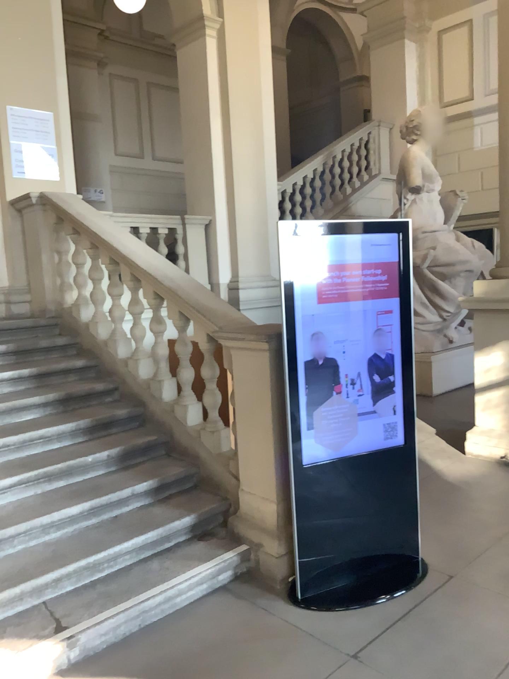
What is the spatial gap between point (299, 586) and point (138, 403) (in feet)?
6.11

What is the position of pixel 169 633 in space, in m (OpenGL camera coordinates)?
(-0.37, -1.34, -2.51)

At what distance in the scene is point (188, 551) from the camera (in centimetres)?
299

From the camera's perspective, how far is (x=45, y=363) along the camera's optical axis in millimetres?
4250

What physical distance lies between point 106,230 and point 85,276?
57 cm

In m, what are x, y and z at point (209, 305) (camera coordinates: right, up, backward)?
(-0.26, 0.16, -3.31)

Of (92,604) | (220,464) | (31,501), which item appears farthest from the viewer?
(220,464)

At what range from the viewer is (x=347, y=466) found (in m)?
2.86

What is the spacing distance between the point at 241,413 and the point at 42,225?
2935 mm

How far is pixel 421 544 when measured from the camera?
10.6 feet

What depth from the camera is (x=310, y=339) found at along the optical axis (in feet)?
8.94

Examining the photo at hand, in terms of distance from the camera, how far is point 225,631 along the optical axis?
251cm

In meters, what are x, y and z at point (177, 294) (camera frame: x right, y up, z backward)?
(-0.46, 0.23, -3.47)

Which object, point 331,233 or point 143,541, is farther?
point 143,541

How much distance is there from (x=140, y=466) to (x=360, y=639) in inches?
64.7

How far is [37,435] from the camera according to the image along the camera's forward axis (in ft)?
11.4

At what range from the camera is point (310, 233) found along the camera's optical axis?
2.70m

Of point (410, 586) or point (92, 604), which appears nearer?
point (92, 604)

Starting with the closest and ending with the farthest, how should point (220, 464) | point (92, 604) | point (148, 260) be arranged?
point (92, 604) < point (220, 464) < point (148, 260)

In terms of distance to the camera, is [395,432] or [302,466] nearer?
[302,466]

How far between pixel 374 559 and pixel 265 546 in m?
0.57

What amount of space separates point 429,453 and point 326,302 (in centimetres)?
256

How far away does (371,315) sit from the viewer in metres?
2.87
